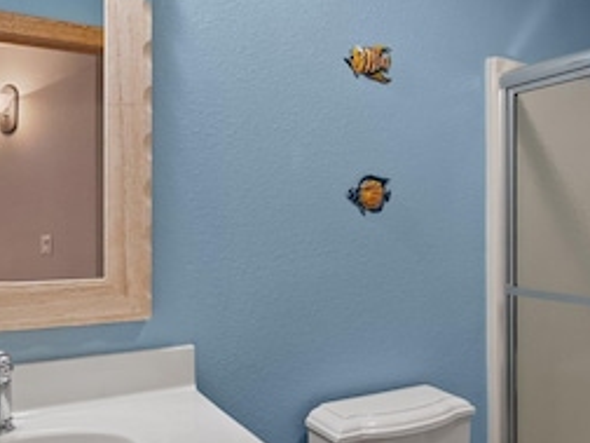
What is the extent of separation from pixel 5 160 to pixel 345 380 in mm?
1007

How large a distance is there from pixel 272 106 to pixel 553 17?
3.89ft

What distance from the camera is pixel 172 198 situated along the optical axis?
5.13 feet

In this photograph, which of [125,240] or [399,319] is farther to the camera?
[399,319]

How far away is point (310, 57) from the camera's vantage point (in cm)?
171

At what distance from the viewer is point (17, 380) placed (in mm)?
1412

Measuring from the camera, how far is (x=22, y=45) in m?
1.45

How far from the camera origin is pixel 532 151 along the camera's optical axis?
1931 mm

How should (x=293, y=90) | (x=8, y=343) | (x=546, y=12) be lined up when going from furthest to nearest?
(x=546, y=12) > (x=293, y=90) > (x=8, y=343)

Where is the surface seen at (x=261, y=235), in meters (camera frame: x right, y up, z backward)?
(-0.07, -0.04, -1.66)

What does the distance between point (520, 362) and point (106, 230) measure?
1338 mm

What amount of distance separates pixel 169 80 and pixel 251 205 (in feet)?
1.18

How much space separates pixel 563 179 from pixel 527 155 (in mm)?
159

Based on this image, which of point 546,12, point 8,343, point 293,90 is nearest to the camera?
point 8,343

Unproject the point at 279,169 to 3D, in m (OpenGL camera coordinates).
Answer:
(-0.03, 0.14, -1.68)

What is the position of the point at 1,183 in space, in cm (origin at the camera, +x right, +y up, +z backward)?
(-61, 8, -143)

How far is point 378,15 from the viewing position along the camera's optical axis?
181cm

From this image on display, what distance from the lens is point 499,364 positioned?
2.00 metres

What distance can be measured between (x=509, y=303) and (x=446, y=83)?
75 cm

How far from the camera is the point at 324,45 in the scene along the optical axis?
5.66 feet

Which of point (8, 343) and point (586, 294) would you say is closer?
point (8, 343)

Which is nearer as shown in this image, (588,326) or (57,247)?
(57,247)

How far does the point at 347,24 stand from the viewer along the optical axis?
5.77 ft
